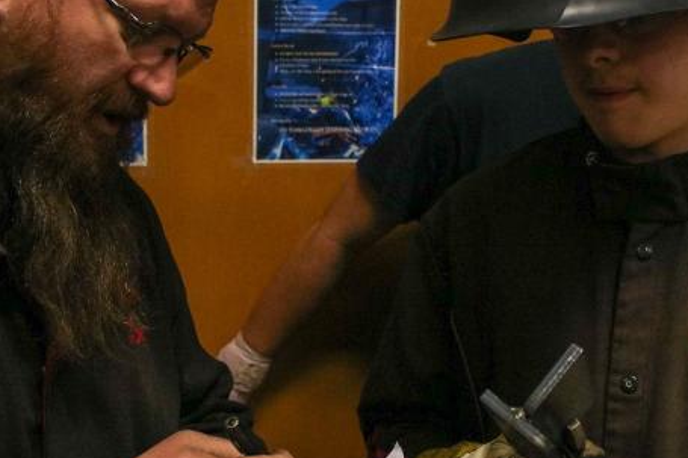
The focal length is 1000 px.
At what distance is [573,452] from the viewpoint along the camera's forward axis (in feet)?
3.32

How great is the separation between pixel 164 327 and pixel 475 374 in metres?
0.43

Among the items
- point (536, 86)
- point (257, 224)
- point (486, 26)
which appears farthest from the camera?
point (257, 224)

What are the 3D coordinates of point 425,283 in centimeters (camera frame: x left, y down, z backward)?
(-11, 7, -136)

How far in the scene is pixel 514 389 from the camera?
1266 millimetres

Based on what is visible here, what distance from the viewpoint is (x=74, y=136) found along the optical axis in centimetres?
121

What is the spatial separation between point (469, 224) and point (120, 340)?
1.58 feet

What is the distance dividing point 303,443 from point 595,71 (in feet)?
3.99

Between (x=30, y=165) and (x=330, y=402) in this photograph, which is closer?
(x=30, y=165)

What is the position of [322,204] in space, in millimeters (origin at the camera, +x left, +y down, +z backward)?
(44, -50, -2082)

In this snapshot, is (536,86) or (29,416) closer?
(29,416)

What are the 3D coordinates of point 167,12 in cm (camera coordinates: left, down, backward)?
(21, -26, -120)

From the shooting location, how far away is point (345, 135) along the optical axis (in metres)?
2.06

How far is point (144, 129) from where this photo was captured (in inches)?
79.1

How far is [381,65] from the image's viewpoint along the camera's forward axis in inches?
80.4

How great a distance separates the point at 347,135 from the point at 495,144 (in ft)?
1.41

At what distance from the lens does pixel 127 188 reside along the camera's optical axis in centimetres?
145

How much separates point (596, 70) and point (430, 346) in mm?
428

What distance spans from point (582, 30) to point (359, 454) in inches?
49.2

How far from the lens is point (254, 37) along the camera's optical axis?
200cm

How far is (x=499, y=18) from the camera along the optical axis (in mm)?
1081

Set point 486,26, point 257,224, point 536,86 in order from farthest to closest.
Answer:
point 257,224 → point 536,86 → point 486,26

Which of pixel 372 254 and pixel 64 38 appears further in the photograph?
pixel 372 254
